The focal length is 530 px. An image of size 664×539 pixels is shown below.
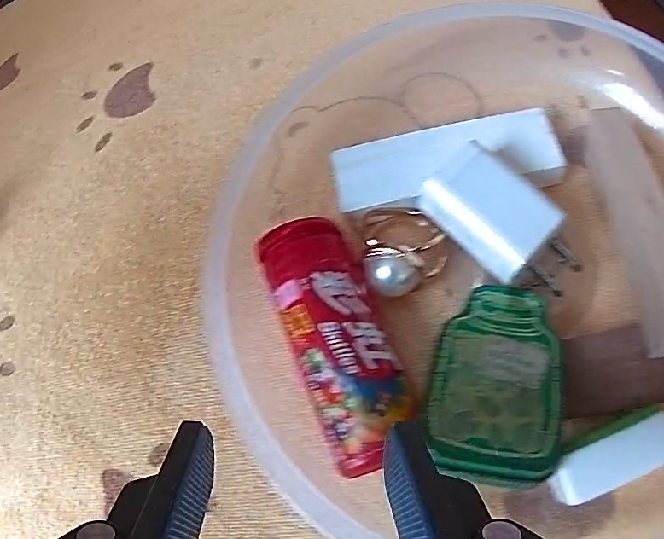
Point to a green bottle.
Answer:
(496, 381)

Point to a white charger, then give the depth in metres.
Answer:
(496, 211), 0.166 metres

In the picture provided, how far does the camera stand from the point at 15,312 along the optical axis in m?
0.250

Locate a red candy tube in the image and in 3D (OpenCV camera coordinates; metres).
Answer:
(334, 339), at (0.001, 0.022, 0.168)

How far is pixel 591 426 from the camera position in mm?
153

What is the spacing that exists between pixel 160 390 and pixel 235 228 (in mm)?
78

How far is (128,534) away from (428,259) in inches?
5.76

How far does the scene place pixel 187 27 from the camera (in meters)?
0.299

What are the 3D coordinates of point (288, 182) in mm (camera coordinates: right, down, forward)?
(-20, -39, 234)

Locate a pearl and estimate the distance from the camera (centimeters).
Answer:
(389, 266), 18.5 centimeters

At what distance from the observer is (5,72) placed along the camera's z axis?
0.351 meters

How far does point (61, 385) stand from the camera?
225 millimetres

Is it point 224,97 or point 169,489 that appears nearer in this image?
point 169,489

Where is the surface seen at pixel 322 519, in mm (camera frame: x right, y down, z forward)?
(-2, 76, 148)

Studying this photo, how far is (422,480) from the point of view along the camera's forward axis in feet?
0.304

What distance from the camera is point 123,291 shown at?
0.235 m

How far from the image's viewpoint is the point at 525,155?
0.632 feet

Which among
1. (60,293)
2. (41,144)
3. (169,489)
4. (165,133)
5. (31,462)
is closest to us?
(169,489)

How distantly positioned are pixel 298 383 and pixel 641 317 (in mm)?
131

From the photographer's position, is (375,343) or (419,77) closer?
(375,343)

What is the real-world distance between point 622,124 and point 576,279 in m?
0.062
